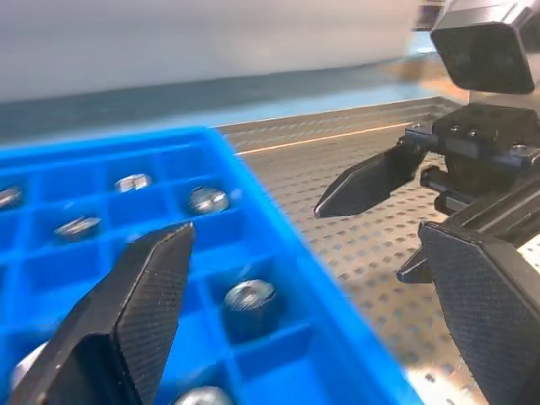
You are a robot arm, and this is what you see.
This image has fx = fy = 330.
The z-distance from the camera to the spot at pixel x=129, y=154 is 304 mm.
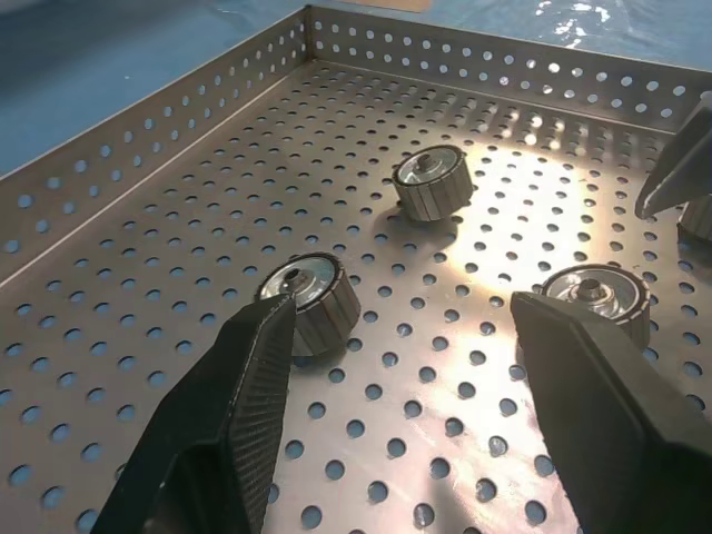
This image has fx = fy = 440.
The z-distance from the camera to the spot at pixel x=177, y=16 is 397 mm.
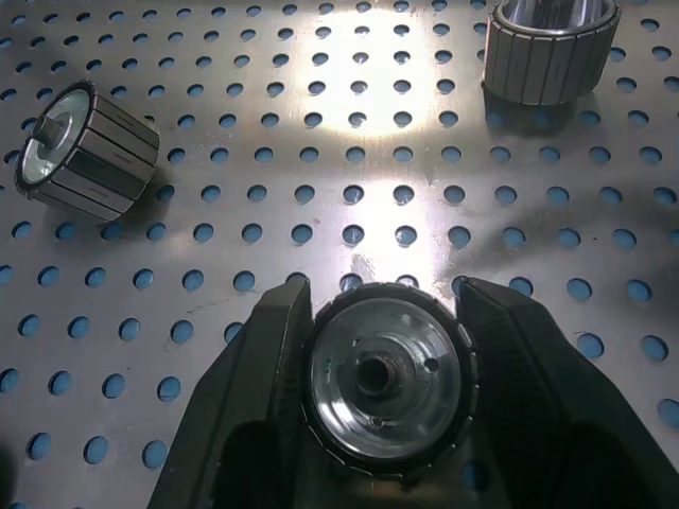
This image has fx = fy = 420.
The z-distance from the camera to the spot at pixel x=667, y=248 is 112 mm.
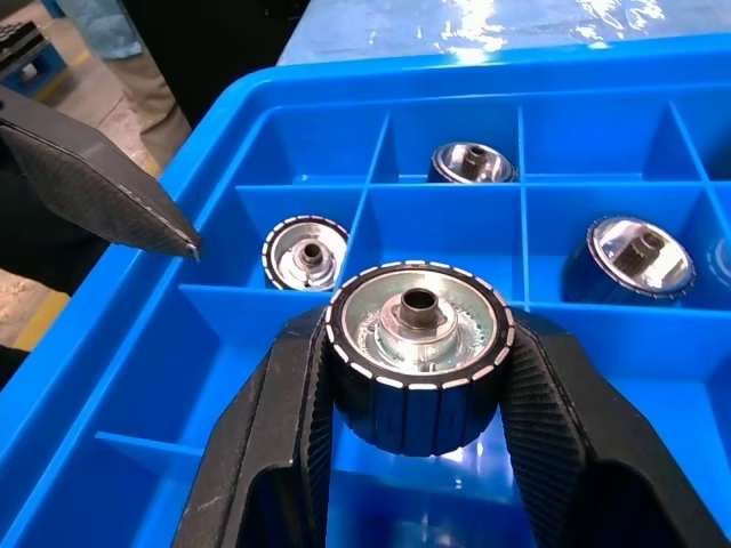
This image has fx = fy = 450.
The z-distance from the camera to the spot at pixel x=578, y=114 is 178 mm.
